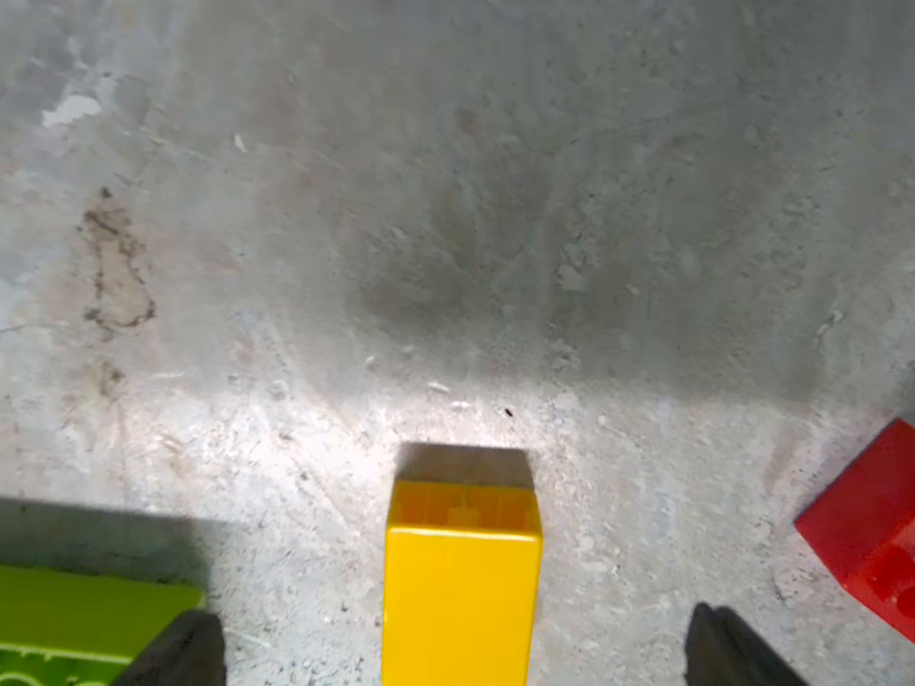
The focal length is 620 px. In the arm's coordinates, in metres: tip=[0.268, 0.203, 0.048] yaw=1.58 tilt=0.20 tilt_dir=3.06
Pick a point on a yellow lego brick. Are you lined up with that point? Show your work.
Yellow lego brick: pixel (461, 533)
Where the gripper would land: (446, 518)
Gap right in the picture ~ 0.003 m
Gap up in the picture ~ -0.002 m
Picture right, in the arm's axes = (cos(yaw), sin(yaw)) = (cos(1.58), sin(1.58)) = (-0.009, 1.000)
Picture up, in the arm's axes = (-sin(yaw), cos(yaw)) = (-1.000, -0.009)
Move = gap right * picture right + gap up * picture up = 0.003 * (-0.009, 1.000) + (-0.002) * (-1.000, -0.009) = (0.002, 0.003) m
Goal = tip + move = (0.268, 0.203) + (0.002, 0.003) = (0.270, 0.206) m
Length of the move = sqrt(0.002**2 + 0.003**2) = 0.004 m
Lined up (within 0.02 m)? 0.004 < 0.02, so yes
